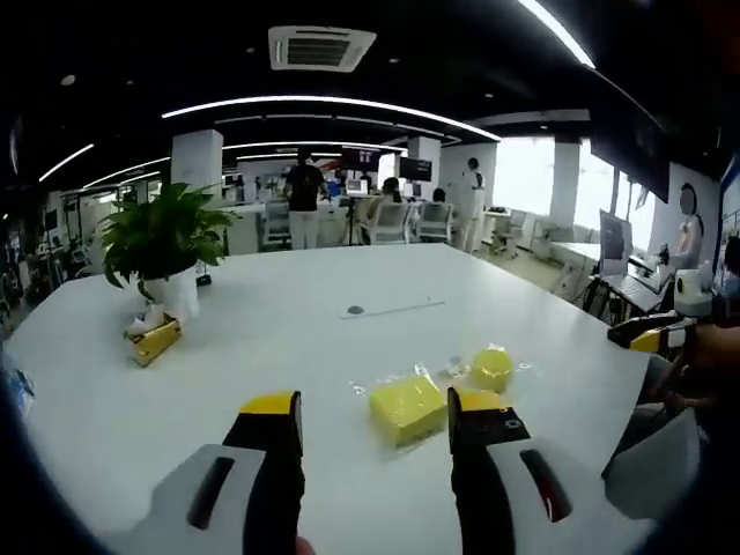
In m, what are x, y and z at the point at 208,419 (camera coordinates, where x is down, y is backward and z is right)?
(0.204, -0.247, -0.240)

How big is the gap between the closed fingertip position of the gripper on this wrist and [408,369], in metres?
0.304

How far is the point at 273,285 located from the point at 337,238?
8.512 feet

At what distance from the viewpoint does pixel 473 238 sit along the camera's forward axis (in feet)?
12.234

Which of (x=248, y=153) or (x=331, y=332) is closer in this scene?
(x=331, y=332)

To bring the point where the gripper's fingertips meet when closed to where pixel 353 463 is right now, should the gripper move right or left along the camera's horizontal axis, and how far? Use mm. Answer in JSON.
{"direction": "left", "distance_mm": 24}

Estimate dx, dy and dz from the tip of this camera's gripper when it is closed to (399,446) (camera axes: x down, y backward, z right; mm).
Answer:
(165, -132, 34)

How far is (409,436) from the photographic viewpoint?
262mm

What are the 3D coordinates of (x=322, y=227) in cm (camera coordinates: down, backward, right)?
(-64.6, -303.0, -67.9)

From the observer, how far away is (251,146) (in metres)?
5.013

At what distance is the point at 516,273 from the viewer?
328.0cm

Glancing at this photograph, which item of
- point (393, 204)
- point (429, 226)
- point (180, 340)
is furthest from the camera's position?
point (429, 226)

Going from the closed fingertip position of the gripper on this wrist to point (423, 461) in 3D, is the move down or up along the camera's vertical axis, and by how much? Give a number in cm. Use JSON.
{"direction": "down", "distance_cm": 17.6}

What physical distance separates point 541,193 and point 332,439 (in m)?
5.579

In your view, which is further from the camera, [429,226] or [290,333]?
[429,226]

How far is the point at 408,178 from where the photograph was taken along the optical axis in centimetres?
359.7

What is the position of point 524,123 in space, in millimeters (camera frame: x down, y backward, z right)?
(-3188, -3583, 3077)

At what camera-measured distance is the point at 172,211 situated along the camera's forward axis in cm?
37.2

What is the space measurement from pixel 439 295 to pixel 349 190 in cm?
311.6

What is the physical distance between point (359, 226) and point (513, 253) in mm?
3043

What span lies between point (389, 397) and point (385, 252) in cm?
84.8

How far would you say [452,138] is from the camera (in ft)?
19.016

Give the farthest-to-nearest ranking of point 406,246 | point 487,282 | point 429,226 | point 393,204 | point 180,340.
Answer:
point 429,226 → point 393,204 → point 406,246 → point 487,282 → point 180,340

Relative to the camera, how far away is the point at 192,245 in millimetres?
428

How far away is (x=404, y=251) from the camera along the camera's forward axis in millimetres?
1129

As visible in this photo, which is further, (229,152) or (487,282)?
(229,152)

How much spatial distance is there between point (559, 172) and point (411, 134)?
431.9 cm
